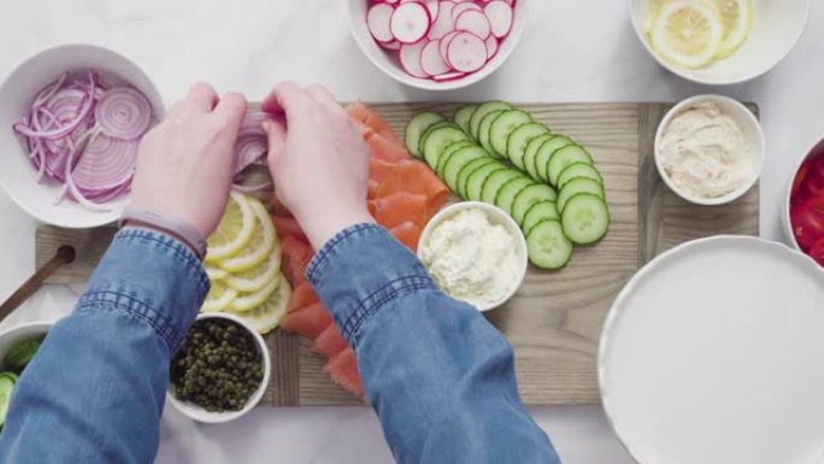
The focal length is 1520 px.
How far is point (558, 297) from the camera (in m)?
1.351
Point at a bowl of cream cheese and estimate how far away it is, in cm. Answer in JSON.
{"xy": [475, 253], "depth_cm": 129.7}
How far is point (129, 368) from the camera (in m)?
1.114
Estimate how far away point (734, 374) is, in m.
1.331
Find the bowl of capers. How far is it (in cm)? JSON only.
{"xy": [218, 369], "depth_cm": 130.1}
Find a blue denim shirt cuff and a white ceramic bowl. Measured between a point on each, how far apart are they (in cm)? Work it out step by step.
Blue denim shirt cuff: pixel (149, 283), depth ≈ 114.5 cm
White ceramic bowl: pixel (254, 397), depth ≈ 131.4 cm
Gap across the image ≈ 12.1 cm
Depth gap = 131.4 − 114.5 = 16.9 cm
Total distance = √(gap across the image² + depth gap²) = √(12.1² + 16.9²) = 20.8 cm
